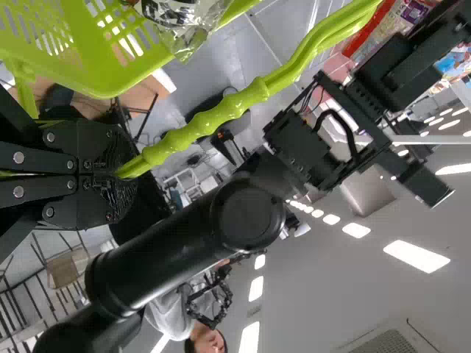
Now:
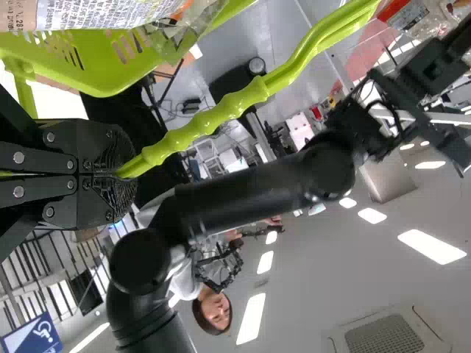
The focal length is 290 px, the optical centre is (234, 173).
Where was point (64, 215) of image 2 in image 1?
on the gripper
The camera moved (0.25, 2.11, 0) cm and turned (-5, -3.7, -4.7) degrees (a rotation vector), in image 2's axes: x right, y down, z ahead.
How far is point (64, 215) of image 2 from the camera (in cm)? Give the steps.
Same point in image 1: it moves with the camera, so can't triangulate
Depth by eye ≈ 16.2 cm
